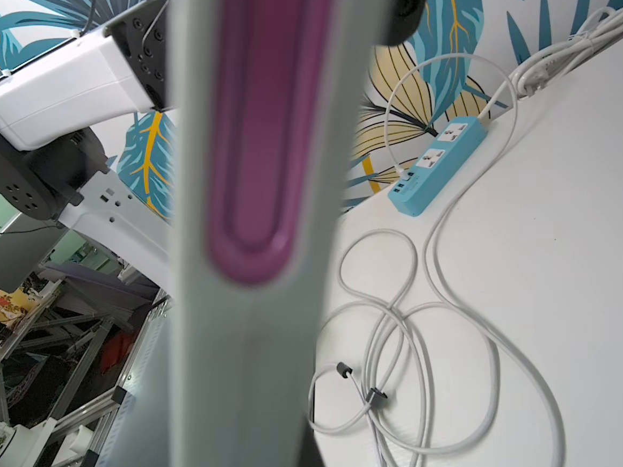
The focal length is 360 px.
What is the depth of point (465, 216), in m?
0.455
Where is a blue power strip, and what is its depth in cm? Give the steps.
Position in the image: (455, 144)
Edges: (398, 210), (477, 120)
Span in the image = √((477 − 398)² + (210 − 120)²) = 120 px
True span ≈ 16.2 cm
Depth = focal length × true span ÷ span in the image = 360 × 16.2 ÷ 120 = 48.6 cm
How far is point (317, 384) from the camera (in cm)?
44.9
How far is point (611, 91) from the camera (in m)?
0.417
